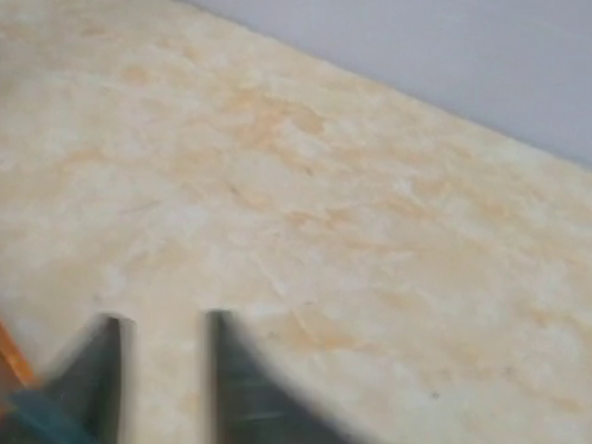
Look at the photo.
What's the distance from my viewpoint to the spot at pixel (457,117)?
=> 585 mm
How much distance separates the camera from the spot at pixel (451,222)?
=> 498 mm
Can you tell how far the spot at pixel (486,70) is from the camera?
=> 561 mm
